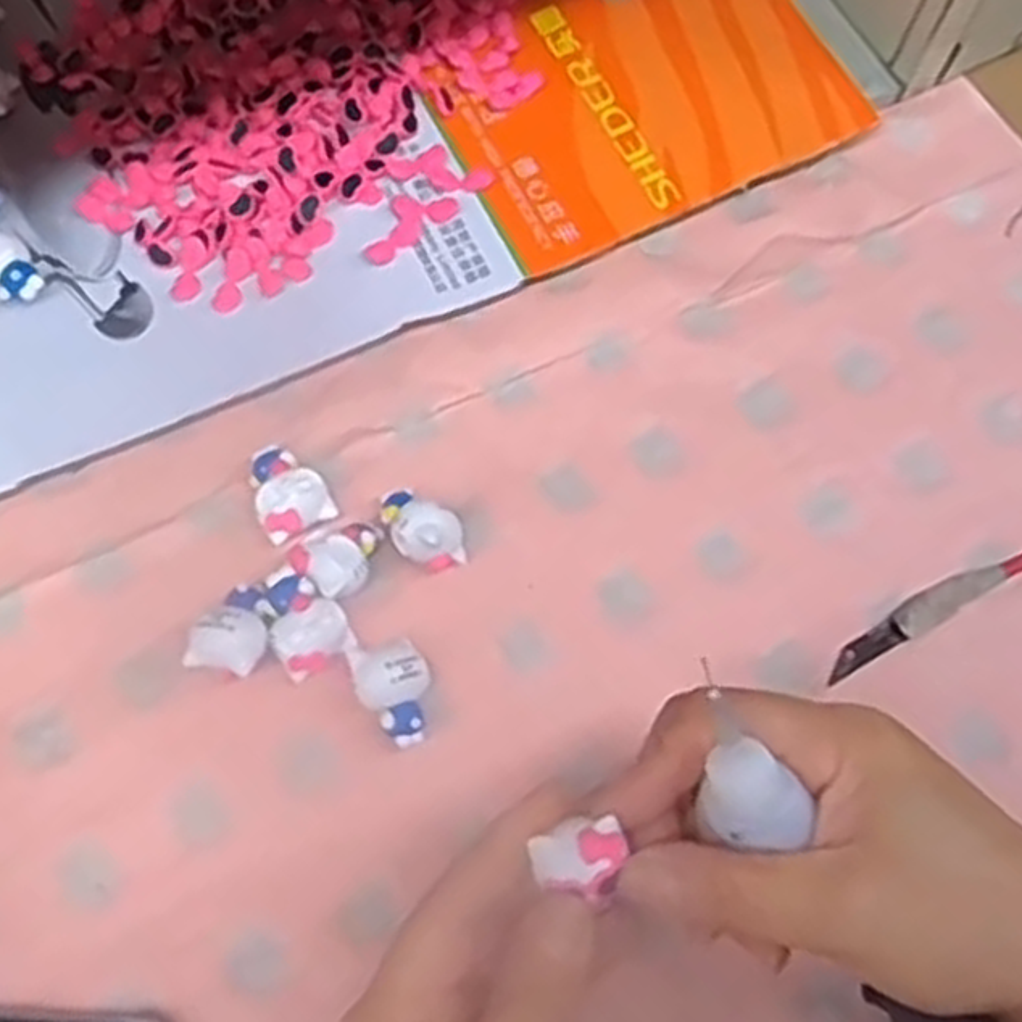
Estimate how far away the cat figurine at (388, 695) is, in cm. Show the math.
Endpoints: (401, 639), (401, 748)
Real span ≈ 3.5 cm
Span in the image = 748 − 639 = 109 px
Focal length ≈ 1190 px
Distance = focal length × real span ÷ span in the image = 1190 × 3.5 ÷ 109 = 38.2 cm
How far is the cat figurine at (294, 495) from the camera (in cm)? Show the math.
Endpoints: (262, 448), (302, 533)
Real span ≈ 3.3 cm
Span in the image = √((302 − 262)² + (533 − 448)²) = 94 px
Distance = focal length × real span ÷ span in the image = 1190 × 3.3 ÷ 94 = 41.8 cm
